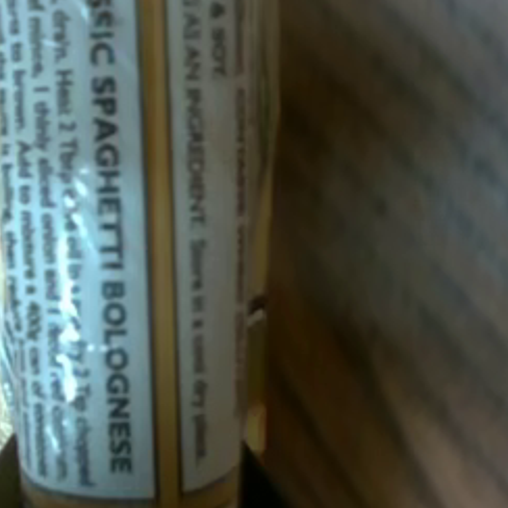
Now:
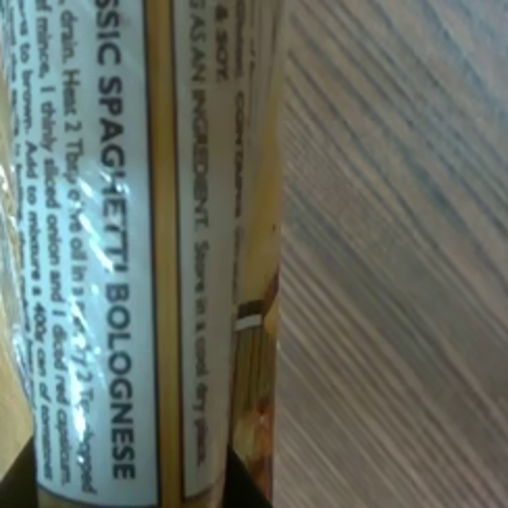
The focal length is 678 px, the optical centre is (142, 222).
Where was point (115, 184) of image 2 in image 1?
moved
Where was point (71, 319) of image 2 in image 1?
moved
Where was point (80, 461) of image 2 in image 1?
moved
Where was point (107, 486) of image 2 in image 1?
moved
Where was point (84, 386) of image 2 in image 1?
moved
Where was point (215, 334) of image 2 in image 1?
on the gripper
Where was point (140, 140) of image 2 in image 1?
moved
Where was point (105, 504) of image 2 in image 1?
moved
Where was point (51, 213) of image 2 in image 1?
moved
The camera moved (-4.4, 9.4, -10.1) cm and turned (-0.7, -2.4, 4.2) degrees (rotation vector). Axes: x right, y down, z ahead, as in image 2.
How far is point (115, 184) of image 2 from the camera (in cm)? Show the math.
In image 1: it moved, so can't triangulate
Depth by eye ≈ 5.8 cm
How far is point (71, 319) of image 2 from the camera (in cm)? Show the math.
In image 1: it moved, so can't triangulate
Depth by eye ≈ 6.1 cm
